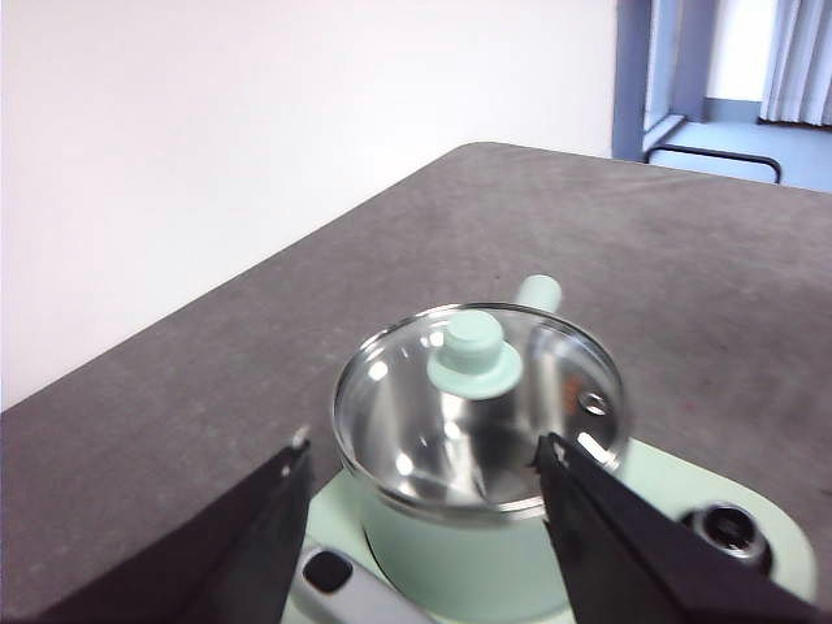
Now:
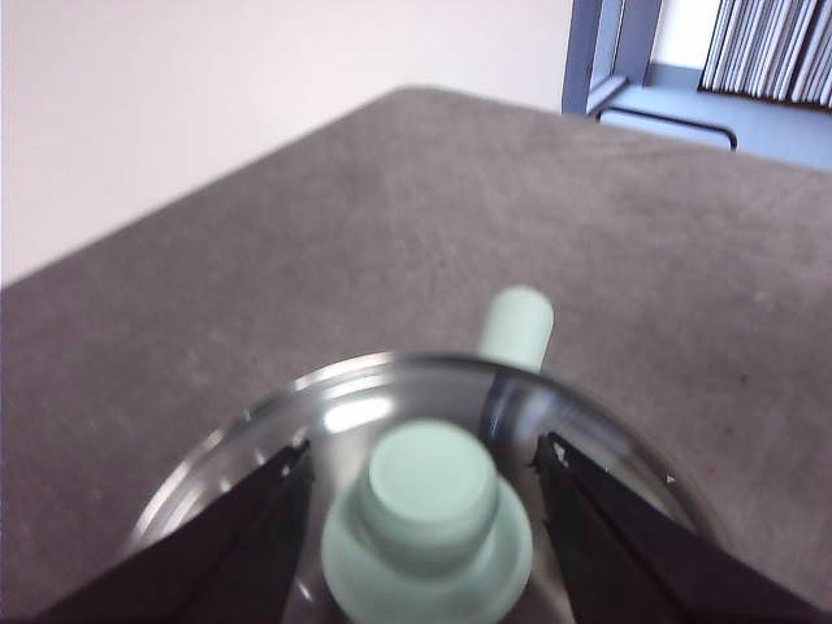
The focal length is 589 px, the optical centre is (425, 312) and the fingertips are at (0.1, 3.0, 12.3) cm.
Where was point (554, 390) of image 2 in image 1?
[546, 317]
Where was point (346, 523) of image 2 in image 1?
[437, 359]
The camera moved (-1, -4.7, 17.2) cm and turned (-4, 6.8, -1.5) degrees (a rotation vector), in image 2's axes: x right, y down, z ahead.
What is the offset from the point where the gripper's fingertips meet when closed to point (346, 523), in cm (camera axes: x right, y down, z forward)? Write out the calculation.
Same point in image 1: (437, 359)
Lens distortion: small
Without the rotation = (437, 359) rotated by (4, -6.8, 1.5) degrees = (366, 317)
Disparity in y = 317 − 523 = -206 px
Pixels from centre = 317 − 312 = 5 px
Depth = (focal length × move down − pixels from centre × move ahead) / disparity = (589 × (-4.7) − 5 × 17.2) / (-206) = (-2768.3 − 86) / (-206) = -2854.3 / (-206) = 13.9 cm
Right of the camera = (x − centre x) × depth / focal length = (346 − 425) × 13.9 / 589 = -1.9 cm
Down from the camera = (y − centre y) × depth / focal length = (523 − 312) × 13.9 / 589 = 5.0 cm
Offset = (right, down, depth) − fingertips = (-1.9, 5.0, 13.9) − (0.1, 3.0, 12.3) = (-2.0, 2.0, 1.6) cm
Between the fingers? no
